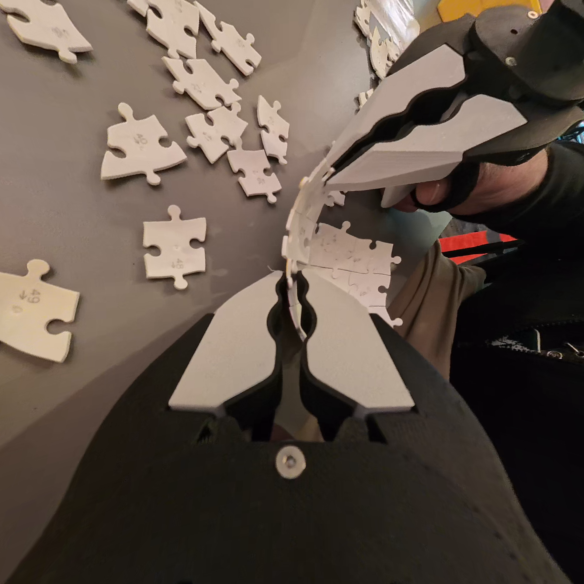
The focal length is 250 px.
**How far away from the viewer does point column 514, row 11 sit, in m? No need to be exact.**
0.14 m

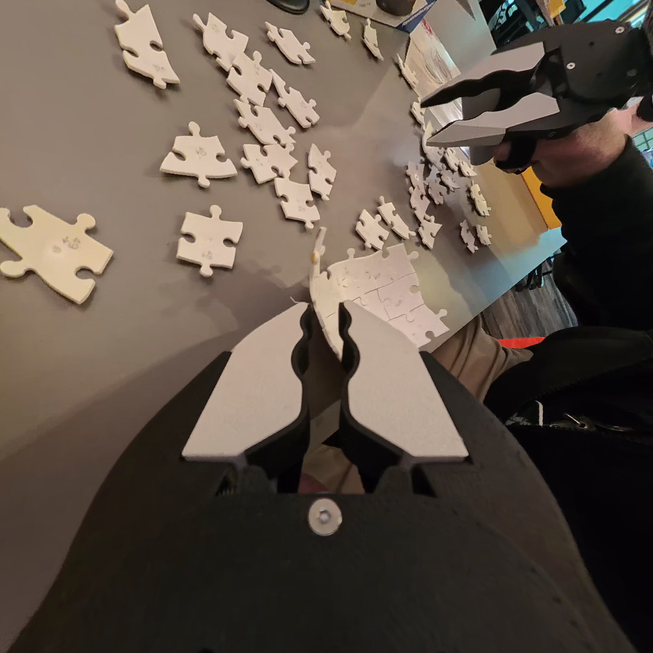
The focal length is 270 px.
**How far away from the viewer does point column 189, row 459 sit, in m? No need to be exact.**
0.06 m

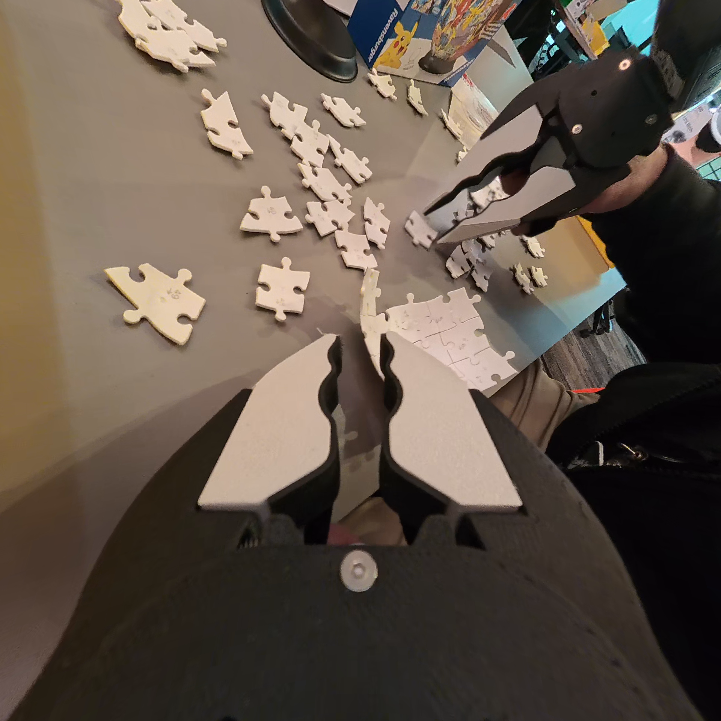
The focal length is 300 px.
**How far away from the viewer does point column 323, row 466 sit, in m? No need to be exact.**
0.07 m

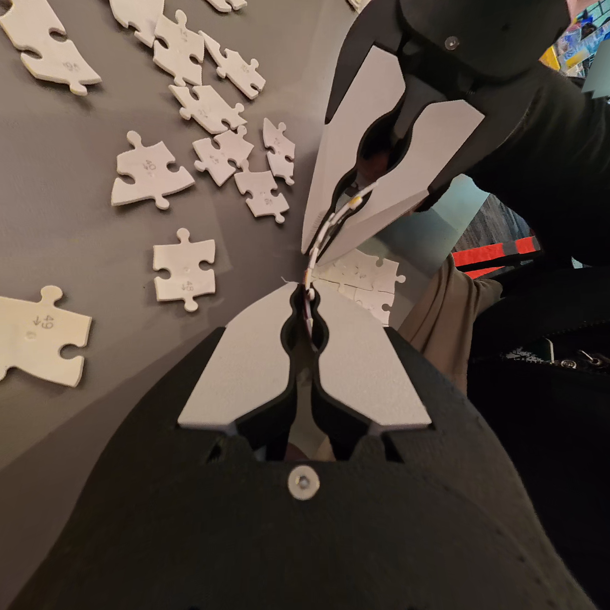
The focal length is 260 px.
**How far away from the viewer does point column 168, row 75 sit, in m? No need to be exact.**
0.14 m

